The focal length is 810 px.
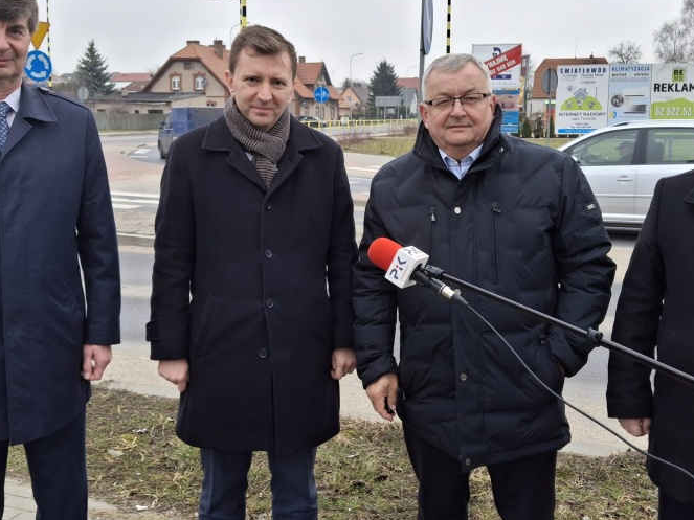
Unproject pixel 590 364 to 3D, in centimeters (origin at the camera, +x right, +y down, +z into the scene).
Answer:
(196, 84, 653)

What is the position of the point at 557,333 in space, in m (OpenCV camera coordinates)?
(0.70, 0.24, 2.69)

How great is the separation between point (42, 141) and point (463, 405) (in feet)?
5.38

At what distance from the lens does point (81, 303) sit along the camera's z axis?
2800 mm

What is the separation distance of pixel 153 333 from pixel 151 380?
3206 mm

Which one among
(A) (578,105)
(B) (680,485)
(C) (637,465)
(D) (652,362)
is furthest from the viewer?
(A) (578,105)

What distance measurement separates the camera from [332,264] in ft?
9.80

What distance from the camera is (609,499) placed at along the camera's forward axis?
376cm

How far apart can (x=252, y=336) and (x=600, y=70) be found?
24527 mm

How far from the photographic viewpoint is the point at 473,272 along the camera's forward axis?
8.74 feet

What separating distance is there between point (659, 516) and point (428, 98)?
155 centimetres

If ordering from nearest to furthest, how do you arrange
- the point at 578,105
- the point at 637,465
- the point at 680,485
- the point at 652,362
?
the point at 652,362
the point at 680,485
the point at 637,465
the point at 578,105

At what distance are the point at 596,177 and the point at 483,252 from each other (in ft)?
32.5

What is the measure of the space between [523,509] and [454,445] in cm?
35

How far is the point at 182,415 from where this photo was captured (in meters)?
2.94

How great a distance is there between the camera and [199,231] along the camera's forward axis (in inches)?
111

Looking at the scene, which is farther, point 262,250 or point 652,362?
point 262,250

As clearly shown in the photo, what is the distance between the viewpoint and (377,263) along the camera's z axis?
2259 mm

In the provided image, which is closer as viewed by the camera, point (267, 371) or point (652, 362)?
point (652, 362)

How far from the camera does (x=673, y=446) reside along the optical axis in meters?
2.50

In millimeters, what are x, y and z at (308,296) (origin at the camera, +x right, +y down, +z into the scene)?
(-137, 129, 2860)

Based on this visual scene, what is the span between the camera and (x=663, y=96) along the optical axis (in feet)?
81.0

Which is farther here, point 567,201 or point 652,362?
point 567,201
